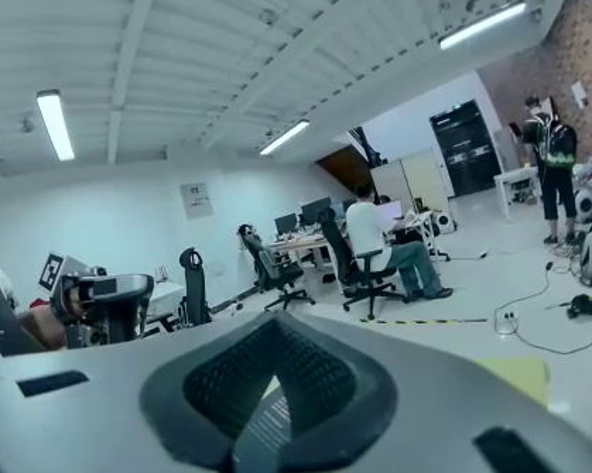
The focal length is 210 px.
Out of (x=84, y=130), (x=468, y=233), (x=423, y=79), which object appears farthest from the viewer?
(x=468, y=233)

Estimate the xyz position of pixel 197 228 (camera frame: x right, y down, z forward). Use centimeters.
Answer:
(-164.5, -11.9, 333.3)

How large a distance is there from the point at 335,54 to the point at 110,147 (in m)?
3.246

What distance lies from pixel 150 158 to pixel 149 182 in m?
0.457

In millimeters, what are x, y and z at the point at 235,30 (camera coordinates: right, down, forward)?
(-518, -1883, 1380)

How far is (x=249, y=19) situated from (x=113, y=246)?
3319 mm

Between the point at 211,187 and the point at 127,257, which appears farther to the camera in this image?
the point at 211,187

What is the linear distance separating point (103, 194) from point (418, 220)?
13.598ft

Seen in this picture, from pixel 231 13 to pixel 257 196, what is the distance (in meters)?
3.382

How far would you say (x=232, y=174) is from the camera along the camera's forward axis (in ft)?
13.128

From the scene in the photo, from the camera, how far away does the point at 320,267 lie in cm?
418.3

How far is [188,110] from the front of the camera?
2.382m

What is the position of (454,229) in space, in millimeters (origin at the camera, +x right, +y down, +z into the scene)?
(3012, -67, 3642)

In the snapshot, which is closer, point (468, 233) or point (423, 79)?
point (423, 79)

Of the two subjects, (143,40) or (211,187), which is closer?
(143,40)

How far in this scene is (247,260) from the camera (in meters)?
3.978

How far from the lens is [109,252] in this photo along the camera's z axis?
242.9 centimetres

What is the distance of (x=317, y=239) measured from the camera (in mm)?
3008

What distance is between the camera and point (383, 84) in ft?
9.796

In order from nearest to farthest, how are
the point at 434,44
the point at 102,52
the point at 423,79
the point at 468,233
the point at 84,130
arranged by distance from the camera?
the point at 102,52, the point at 84,130, the point at 434,44, the point at 423,79, the point at 468,233

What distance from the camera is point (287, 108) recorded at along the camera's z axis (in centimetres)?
324.9

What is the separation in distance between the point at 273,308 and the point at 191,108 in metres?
3.002

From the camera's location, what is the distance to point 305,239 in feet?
10.759
